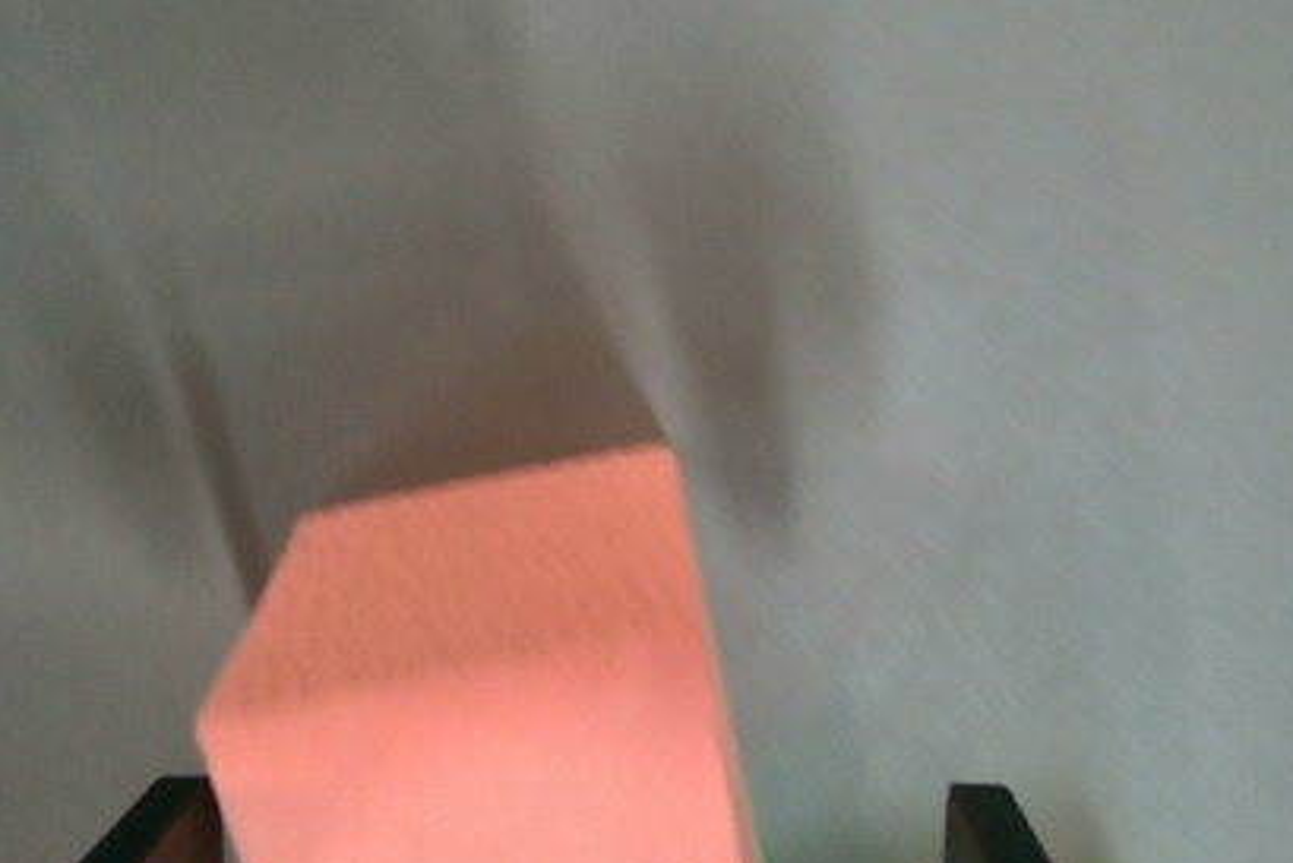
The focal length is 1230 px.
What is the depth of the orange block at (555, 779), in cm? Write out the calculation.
Real size ≈ 5.6 cm
Endpoints: (234, 846), (733, 742)
Apparent size = sqrt((733 - 234)^2 + (846 - 742)^2) = 510 px
Depth = focal length * real size / apparent size = 1230 * 5.6 / 510 = 13.5 cm
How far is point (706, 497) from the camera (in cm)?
19.3
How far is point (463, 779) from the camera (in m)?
0.134
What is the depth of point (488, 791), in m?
0.135
